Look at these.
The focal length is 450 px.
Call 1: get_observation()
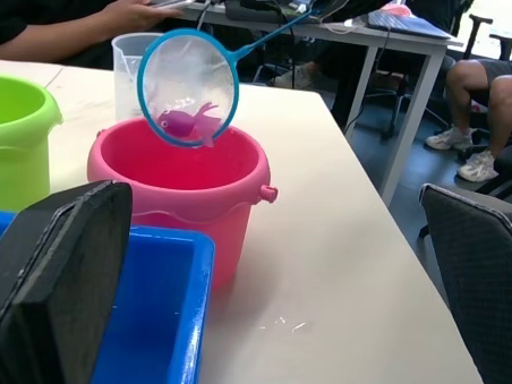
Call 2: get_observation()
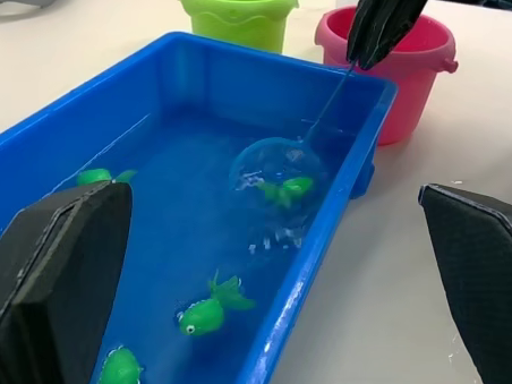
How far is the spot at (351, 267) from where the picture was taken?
28.2 centimeters
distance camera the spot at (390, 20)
29.3 centimeters
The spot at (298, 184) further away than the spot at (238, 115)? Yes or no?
no
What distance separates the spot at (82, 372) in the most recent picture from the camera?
7.2 centimeters
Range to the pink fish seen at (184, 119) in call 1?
30.2 centimeters
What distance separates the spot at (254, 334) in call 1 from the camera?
29.4 centimeters
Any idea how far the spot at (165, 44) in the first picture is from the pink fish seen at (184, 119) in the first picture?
5.0 centimeters
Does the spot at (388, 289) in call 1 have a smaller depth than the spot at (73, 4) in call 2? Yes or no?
yes
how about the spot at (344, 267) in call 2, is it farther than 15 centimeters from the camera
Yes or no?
yes
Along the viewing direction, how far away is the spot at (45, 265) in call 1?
6.3 centimeters
